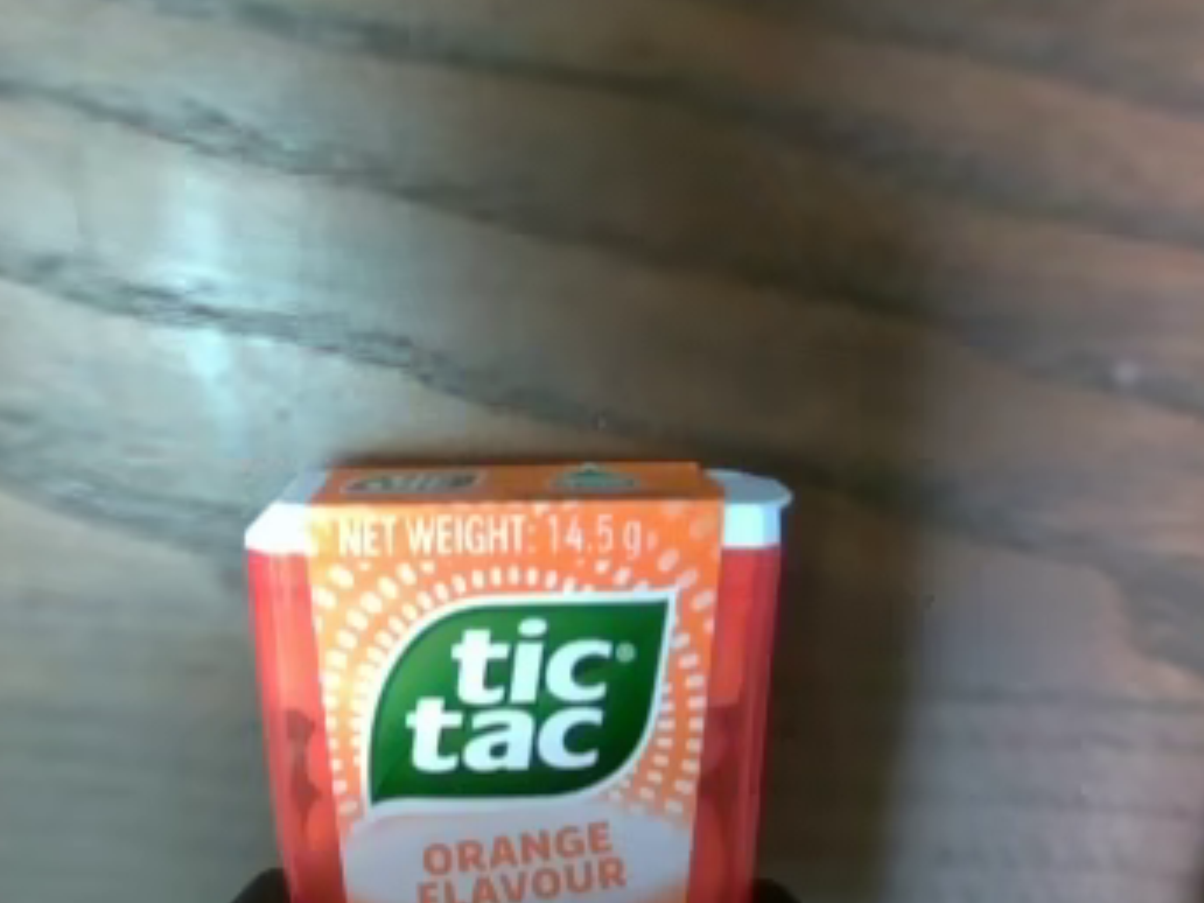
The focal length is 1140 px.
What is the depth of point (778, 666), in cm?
10.5
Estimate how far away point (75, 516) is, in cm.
10.3
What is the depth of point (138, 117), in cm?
9.6
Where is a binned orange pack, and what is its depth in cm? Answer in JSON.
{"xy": [509, 610], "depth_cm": 7.7}
